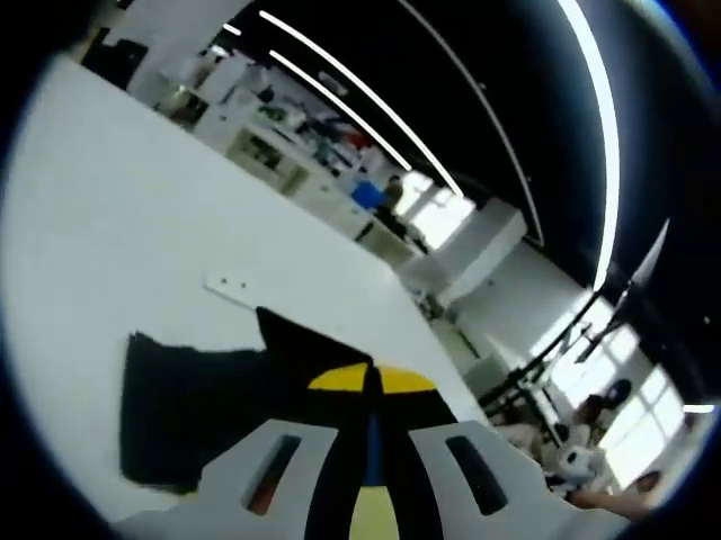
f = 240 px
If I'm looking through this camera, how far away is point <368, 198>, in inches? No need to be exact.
97 in
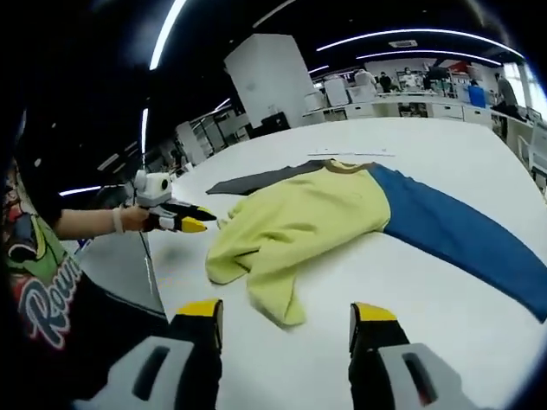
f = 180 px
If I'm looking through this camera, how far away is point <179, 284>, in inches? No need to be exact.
10 in
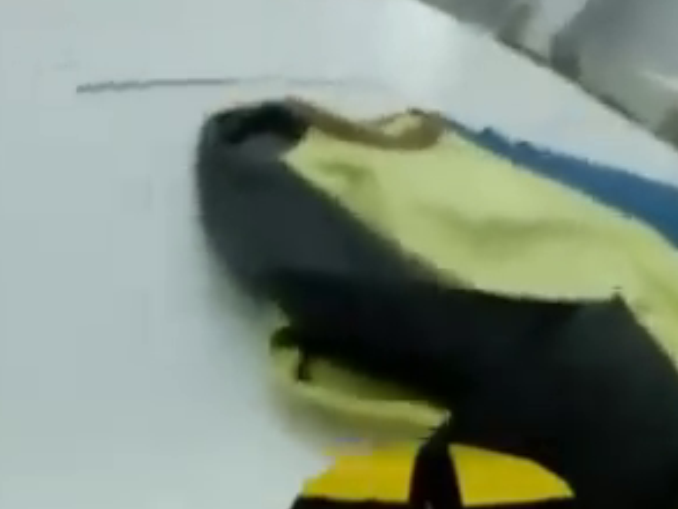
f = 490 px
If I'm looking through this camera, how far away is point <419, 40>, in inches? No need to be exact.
26 in
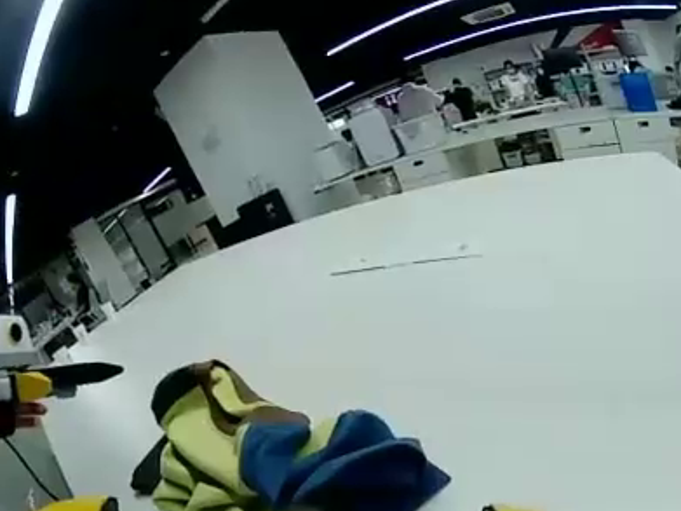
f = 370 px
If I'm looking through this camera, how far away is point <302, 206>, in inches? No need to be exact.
122 in
